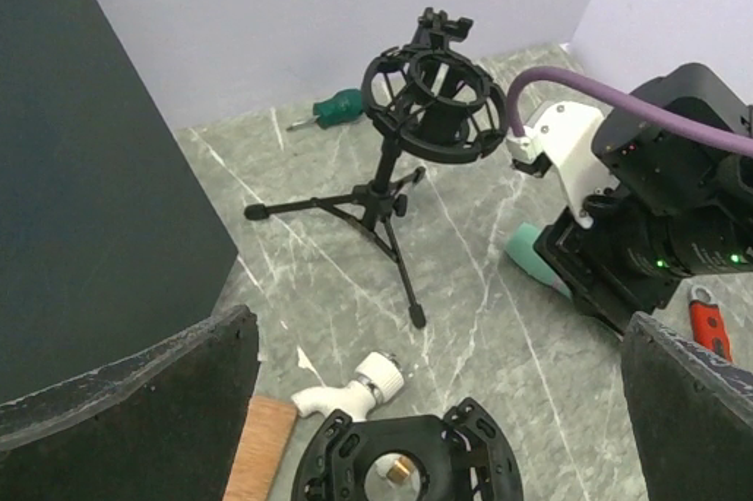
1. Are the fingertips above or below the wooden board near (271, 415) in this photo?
above
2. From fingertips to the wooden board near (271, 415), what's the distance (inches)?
14.7 in
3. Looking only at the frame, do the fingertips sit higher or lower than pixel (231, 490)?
higher
